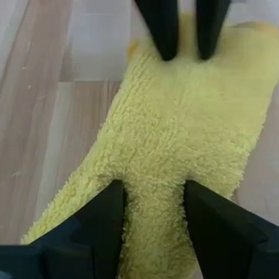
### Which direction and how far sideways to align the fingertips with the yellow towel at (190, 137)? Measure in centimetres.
Should be 1.6 cm right.

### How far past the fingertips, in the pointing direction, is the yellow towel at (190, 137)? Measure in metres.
Close to 0.008 m.

